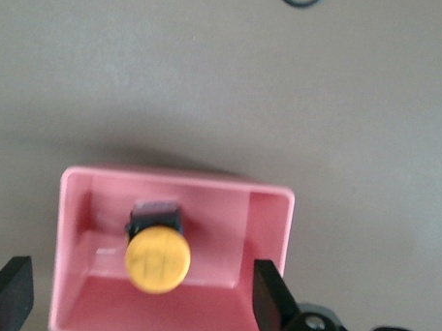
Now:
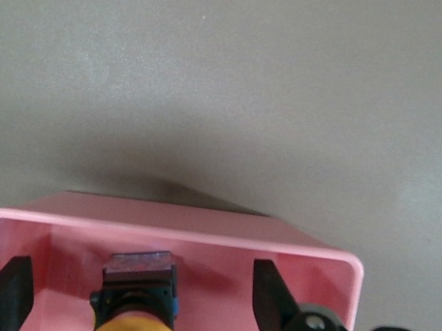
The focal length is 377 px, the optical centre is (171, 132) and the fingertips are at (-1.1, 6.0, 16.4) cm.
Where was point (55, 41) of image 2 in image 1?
[90, 57]
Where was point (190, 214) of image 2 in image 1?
[188, 171]
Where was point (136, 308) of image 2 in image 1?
[157, 227]
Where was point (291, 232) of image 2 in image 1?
[253, 180]
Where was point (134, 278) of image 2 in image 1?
[152, 214]
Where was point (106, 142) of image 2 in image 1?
[128, 127]
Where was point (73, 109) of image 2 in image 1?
[104, 105]
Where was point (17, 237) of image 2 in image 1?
[78, 188]
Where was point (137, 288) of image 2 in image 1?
[155, 219]
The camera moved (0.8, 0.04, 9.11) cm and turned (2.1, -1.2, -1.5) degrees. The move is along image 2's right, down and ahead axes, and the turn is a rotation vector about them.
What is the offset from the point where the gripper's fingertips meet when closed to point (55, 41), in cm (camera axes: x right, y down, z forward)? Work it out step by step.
Same point in image 1: (90, 57)
Lens distortion: small
Without the rotation = (90, 57) rotated by (-2.1, 1.2, 1.5) degrees = (101, 70)
Shift in x = 101 - 55 = 46 px
Pixels from centre = 101 - 171 = -70 px
Depth = (focal length * move right - pixels from centre * move ahead) / shift = (377 * 0.8 - (-70) * 9.11) / 46 = (301.6 - (-637.7)) / 46 = 939.3 / 46 = 20.4 cm
Right of the camera = (x - centre x) * depth / focal length = (55 - 171) * 20.4 / 377 = -6.3 cm
Down from the camera = (y - centre y) * depth / focal length = (41 - 132) * 20.4 / 377 = -4.9 cm
From the fingertips = (right, down, depth) - fingertips = (-6.3, -4.9, 20.4) - (-1.1, 6.0, 16.4) = (-5.2, -10.9, 4.0) cm
Would the fingertips close on that exact spot? no
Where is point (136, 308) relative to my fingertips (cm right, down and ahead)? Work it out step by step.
Same point in image 1: (157, 227)
Lens distortion: small
Without the rotation = (157, 227) rotated by (-2.1, 1.2, 1.5) degrees = (162, 241)
Shift in y = 241 - 308 = -67 px
Pixels from centre = 241 - 132 = 109 px
Depth = (focal length * move down - pixels from centre * move ahead) / shift = (377 * 0.04 - 109 * 9.11) / (-67) = (15.08 - 992.99) / (-67) = -977.91 / (-67) = 14.6 cm
Right of the camera = (x - centre x) * depth / focal length = (136 - 171) * 14.6 / 377 = -1.4 cm
Down from the camera = (y - centre y) * depth / focal length = (308 - 132) * 14.6 / 377 = 6.8 cm
From the fingertips = (right, down, depth) - fingertips = (-1.4, 6.8, 14.6) - (-1.1, 6.0, 16.4) = (-0.3, 0.8, -1.8) cm
Would the fingertips close on that exact spot? yes
